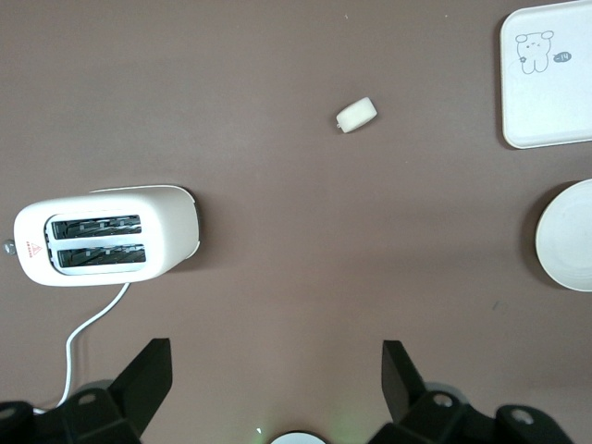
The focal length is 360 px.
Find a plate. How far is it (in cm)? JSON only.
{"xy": [564, 230], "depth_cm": 62.6}
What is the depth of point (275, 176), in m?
0.633
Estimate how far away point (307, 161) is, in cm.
62.8
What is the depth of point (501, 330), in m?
0.666
